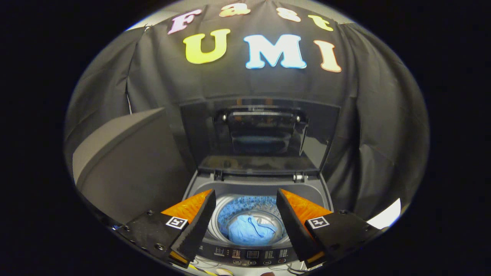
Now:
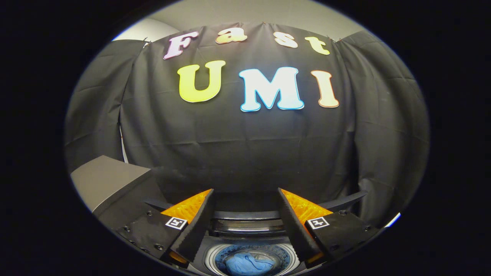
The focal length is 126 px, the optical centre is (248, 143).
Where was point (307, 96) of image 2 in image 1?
[309, 58]
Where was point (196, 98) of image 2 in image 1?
[203, 59]
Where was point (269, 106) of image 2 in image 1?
[273, 64]
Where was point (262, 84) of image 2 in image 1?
[266, 46]
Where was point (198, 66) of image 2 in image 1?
[203, 34]
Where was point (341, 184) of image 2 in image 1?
[343, 149]
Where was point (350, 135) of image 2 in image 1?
[352, 100]
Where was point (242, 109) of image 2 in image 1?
[247, 66]
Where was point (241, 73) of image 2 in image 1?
[245, 38]
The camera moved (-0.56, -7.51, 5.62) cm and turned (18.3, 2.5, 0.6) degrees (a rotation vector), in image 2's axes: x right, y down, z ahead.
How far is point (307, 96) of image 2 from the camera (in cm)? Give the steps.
In image 1: (309, 58)
Lens distortion: too large to triangulate
Depth by eye ≈ 61.3 cm
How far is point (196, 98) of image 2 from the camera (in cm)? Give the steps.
In image 1: (203, 59)
Lens distortion: too large to triangulate
Depth by eye ≈ 65.2 cm
